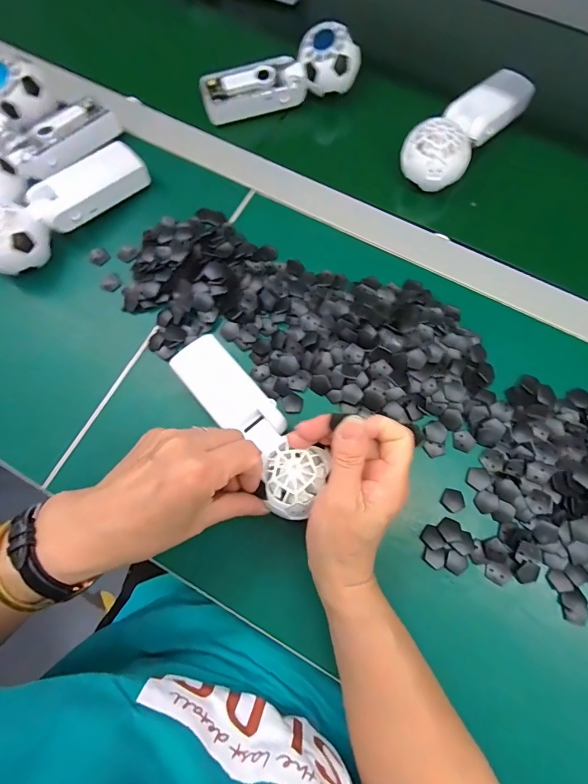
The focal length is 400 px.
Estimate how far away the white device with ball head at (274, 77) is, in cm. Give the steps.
Edges: (206, 115), (359, 46)
Physical size: about 18.1 cm
Size in pixels = sqrt((359 - 206)^2 + (115 - 46)^2) = 168 px
Distance from the camera = focal length * physical size / size in pixels = 400 * 18.1 / 168 = 43.1 cm
